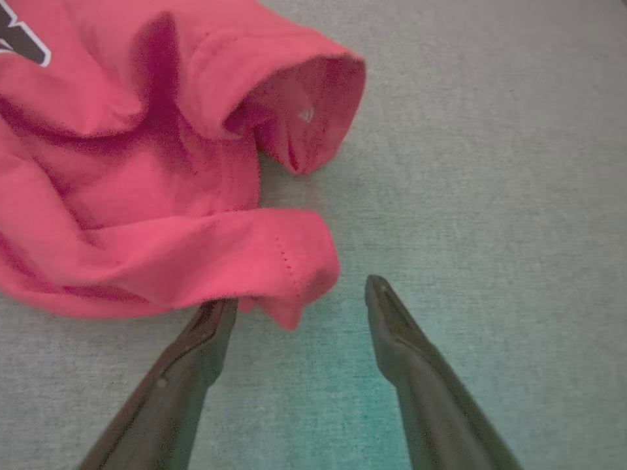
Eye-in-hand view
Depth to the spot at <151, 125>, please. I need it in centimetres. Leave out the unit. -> 13.1
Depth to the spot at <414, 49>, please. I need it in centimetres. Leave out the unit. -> 19.1
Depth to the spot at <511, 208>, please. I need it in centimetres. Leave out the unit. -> 15.7
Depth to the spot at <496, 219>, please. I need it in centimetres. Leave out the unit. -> 15.4
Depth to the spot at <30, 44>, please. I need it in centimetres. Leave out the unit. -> 14.4
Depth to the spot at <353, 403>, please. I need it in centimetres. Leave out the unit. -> 12.1
